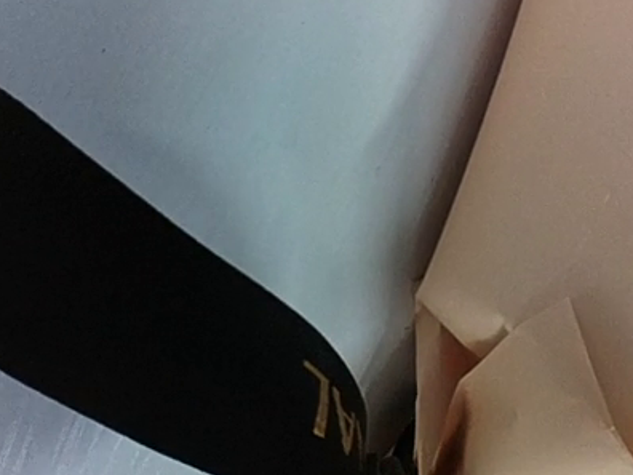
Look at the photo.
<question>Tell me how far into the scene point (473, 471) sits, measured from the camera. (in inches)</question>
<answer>5.1 inches</answer>
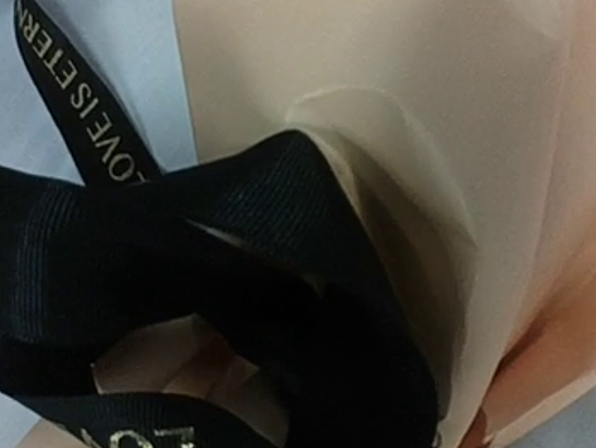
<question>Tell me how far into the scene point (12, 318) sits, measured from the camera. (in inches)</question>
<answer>3.6 inches</answer>
